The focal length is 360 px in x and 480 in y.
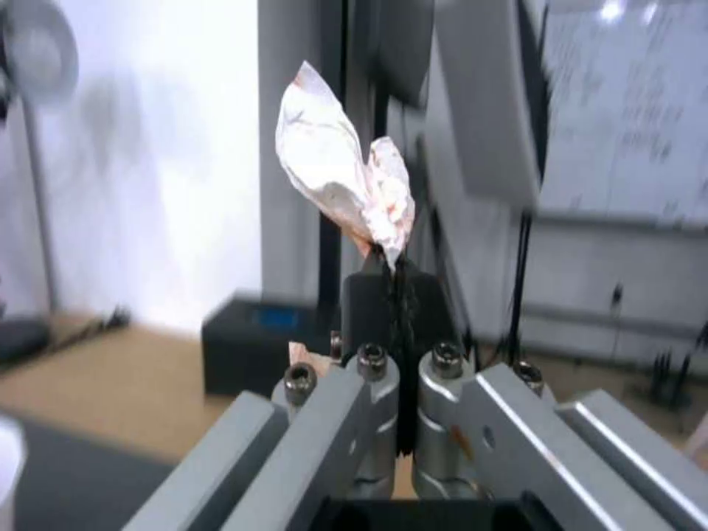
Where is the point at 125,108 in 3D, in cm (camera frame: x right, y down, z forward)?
(-45.1, -23.4, 70.1)

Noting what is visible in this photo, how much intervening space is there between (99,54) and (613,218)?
2.801 metres

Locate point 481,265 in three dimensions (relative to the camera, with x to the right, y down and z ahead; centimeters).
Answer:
(101.2, -0.1, 284.2)

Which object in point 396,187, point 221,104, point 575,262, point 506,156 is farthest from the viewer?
point 575,262

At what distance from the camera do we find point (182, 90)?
2.165 feet

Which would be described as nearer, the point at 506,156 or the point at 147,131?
the point at 147,131

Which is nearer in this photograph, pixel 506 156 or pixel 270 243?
pixel 270 243

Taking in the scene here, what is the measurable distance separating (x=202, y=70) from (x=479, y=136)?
131.1 centimetres

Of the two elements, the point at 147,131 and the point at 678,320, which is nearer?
the point at 147,131

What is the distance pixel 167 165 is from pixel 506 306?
104.90 inches

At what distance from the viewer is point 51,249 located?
81.8cm

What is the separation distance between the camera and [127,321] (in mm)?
773

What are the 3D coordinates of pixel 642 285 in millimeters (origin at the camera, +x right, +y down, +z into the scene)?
(2055, 105, 2528)

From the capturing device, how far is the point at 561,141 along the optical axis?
7.826ft

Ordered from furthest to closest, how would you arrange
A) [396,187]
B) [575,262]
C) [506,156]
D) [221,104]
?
[575,262] → [506,156] → [221,104] → [396,187]

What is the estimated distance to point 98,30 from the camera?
686mm

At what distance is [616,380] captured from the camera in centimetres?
248.2

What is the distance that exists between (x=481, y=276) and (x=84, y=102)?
2665 millimetres

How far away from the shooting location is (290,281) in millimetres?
789

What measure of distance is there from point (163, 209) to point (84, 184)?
0.203m

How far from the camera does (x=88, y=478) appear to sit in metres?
0.420

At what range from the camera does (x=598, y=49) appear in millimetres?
2220

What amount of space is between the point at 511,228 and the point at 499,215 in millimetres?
118
